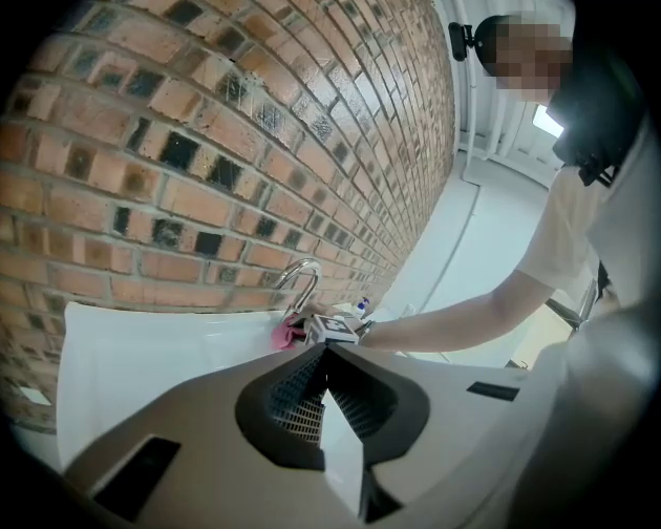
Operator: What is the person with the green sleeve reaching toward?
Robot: The sleeve is light-coloured, not green.
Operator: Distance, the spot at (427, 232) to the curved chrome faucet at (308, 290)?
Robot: roughly 61.8 in
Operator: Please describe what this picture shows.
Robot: A person wearing a cap and a light-coloured short-sleeved top reaches toward a white basin beside a brick wall, with part of a gripper in the foreground.
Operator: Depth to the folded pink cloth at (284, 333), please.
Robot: Close to 13.7 in.
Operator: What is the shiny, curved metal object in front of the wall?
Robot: It is a faucet.
